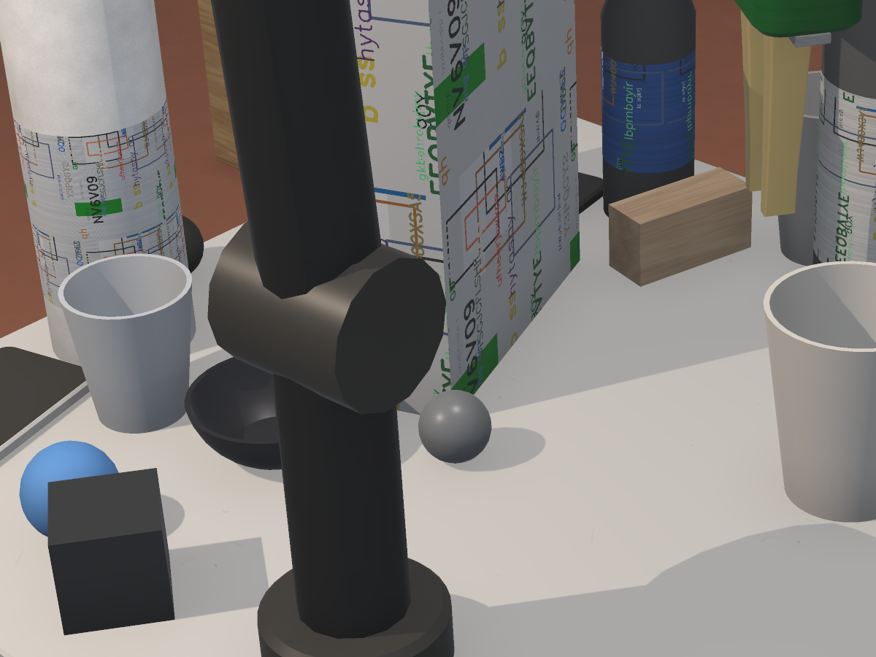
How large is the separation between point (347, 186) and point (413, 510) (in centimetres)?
30.3

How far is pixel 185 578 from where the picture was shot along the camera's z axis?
1075mm

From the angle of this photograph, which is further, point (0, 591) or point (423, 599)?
point (0, 591)

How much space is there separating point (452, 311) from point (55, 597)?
265 millimetres

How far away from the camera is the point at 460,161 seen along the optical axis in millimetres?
1132

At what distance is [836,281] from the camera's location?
1.098 metres

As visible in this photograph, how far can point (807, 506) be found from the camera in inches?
43.02

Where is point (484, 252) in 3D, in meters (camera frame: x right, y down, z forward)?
(0.026, -0.043, 1.187)

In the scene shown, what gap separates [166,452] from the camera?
46.30 inches

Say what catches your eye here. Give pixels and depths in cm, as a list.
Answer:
- cup (133, 347): 115.7 cm
- ball (455, 426): 112.7 cm

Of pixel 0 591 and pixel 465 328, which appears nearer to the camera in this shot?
pixel 0 591

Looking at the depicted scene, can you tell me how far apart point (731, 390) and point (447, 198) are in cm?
20.8

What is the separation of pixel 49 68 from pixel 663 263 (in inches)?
15.72

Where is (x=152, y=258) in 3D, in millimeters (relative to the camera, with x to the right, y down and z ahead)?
(-163, -40, 1204)

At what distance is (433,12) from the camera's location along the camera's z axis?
106.7cm

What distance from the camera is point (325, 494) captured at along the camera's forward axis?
3.053 ft

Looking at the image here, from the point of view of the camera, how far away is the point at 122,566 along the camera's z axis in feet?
3.365
